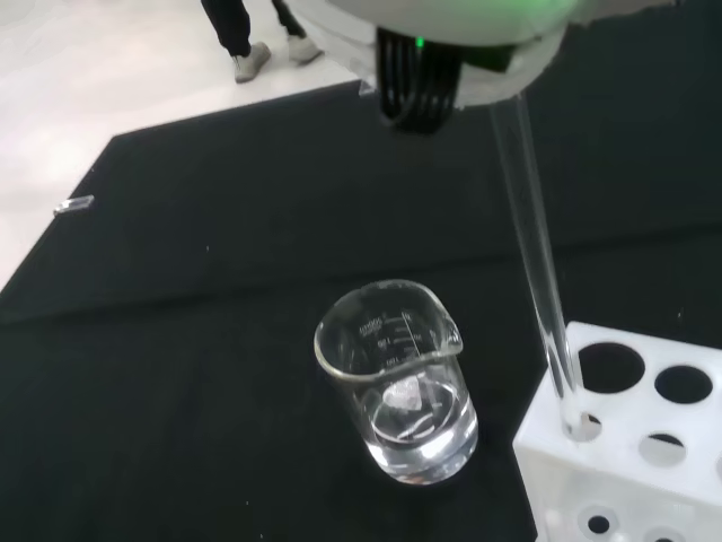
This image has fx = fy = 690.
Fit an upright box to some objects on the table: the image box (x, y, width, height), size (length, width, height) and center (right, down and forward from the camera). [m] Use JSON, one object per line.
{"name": "glass beaker", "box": [314, 280, 163, 204], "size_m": [0.067, 0.065, 0.098], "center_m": [0.024, 0.063, 0.372]}

